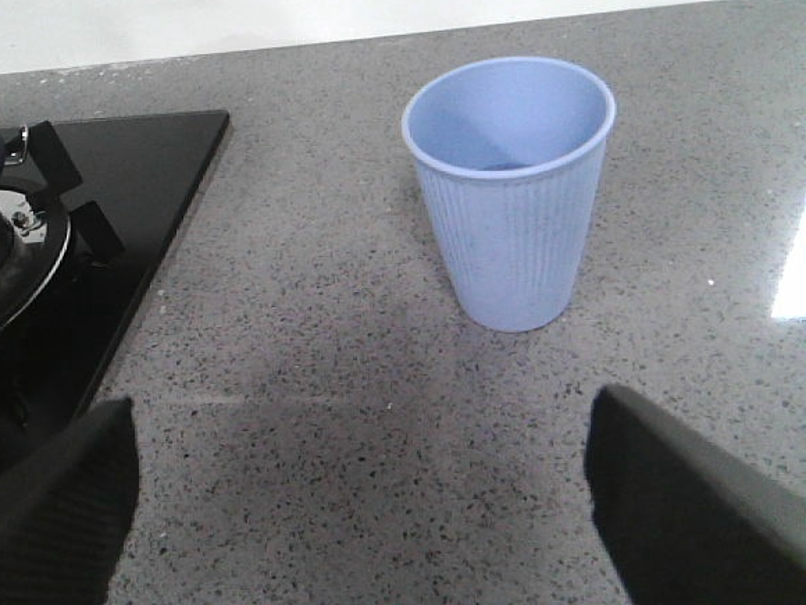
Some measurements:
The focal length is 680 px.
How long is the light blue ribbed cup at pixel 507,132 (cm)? 11.6 cm.
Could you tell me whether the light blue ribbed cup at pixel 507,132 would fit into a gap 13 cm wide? Yep.
